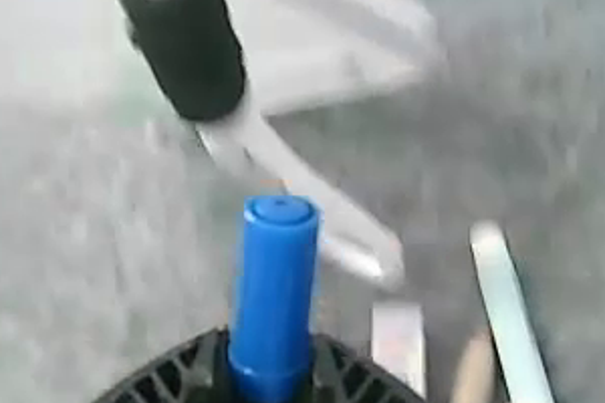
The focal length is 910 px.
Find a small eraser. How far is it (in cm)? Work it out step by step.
Position in the image: (396, 321)
Endpoints: (372, 348), (424, 348)
Apparent size = 424 - 372 = 52 px
Real size: about 1.7 cm
Depth = focal length * real size / apparent size = 910 * 1.7 / 52 = 29.8 cm
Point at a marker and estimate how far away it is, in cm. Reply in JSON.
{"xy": [271, 341], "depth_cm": 11.9}
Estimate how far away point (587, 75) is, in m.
0.34
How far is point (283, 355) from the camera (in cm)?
12.0
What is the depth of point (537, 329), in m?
0.29
